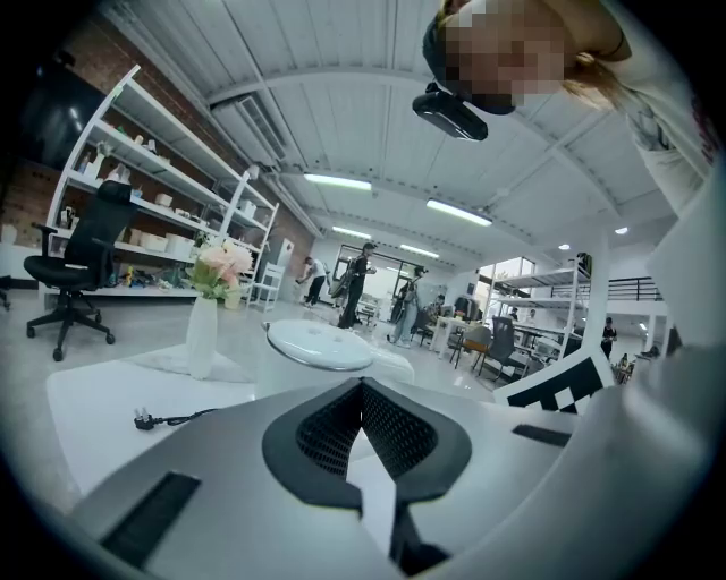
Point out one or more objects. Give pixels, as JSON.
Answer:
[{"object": "office chair", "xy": [74, 266]}]

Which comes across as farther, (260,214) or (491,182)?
(260,214)

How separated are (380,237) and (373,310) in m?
2.265

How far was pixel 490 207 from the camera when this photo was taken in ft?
8.614

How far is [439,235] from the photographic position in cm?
450.1

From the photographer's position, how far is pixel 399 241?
16.762ft

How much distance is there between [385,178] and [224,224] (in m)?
2.785

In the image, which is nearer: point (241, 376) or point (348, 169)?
point (241, 376)

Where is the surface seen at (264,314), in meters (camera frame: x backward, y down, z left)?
(-2.738, 0.399, 1.738)

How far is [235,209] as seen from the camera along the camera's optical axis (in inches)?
79.89

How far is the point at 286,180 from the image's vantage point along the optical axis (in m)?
3.517

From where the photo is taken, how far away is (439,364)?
270.2 centimetres

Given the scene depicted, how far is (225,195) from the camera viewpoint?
2292 mm

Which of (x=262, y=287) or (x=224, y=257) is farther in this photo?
(x=262, y=287)

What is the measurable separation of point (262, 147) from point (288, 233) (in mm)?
2854

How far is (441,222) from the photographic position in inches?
149.87

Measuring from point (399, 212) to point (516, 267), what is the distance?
508.0cm

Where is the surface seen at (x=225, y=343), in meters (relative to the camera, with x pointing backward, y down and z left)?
(-1.362, 0.508, 1.350)
